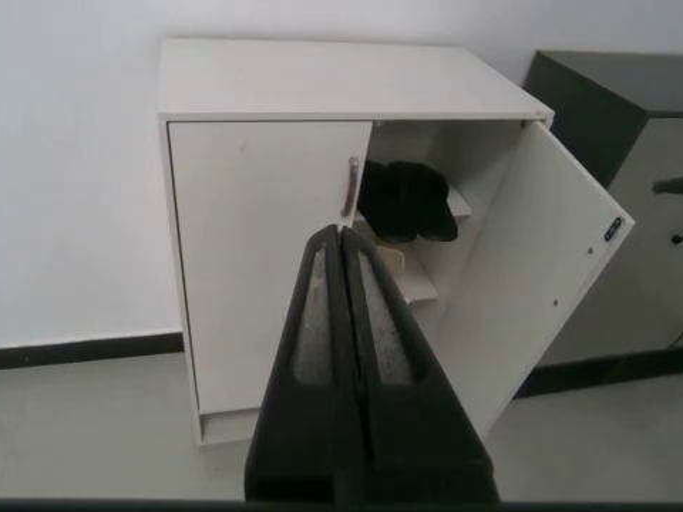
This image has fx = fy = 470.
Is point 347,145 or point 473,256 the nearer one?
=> point 347,145
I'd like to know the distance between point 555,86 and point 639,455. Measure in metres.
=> 0.778
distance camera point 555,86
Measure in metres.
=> 0.743
